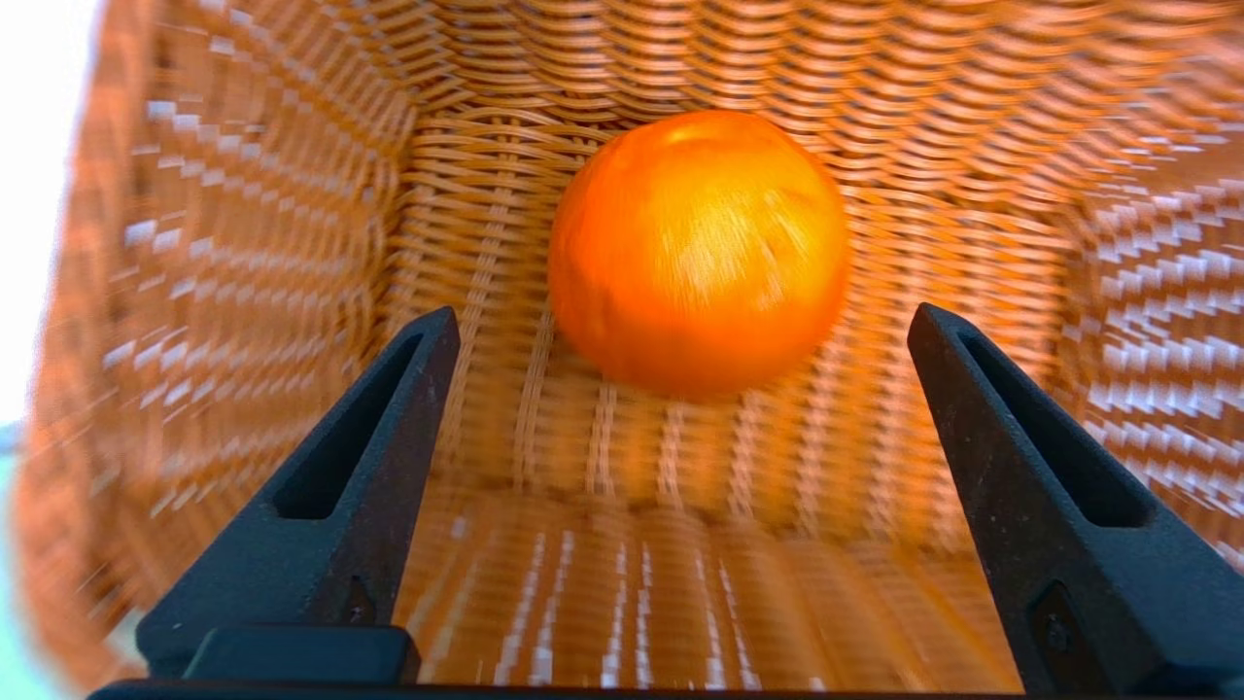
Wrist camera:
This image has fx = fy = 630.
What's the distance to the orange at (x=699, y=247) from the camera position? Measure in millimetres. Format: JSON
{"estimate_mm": 145}
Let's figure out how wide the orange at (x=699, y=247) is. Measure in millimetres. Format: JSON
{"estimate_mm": 76}
